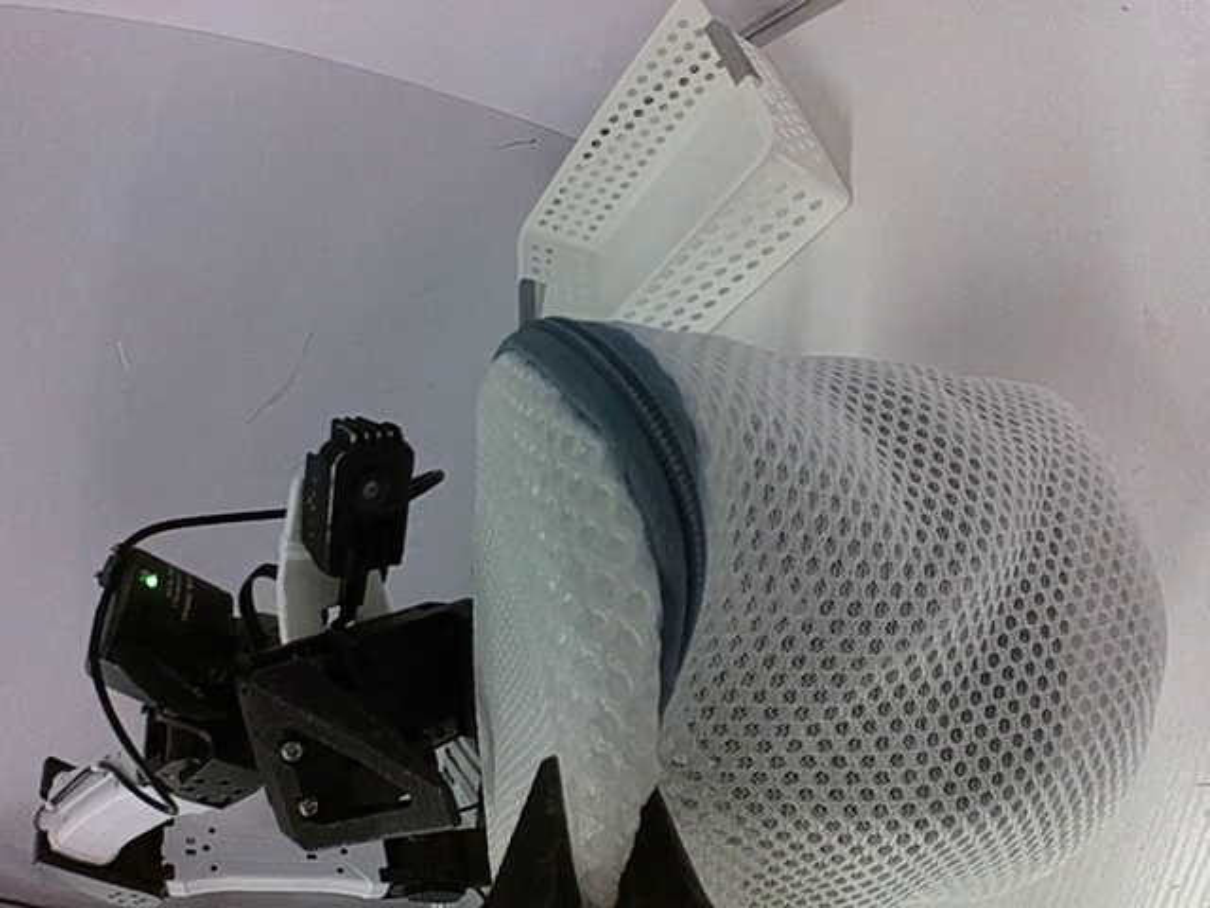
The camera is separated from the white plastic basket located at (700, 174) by 0.490m.
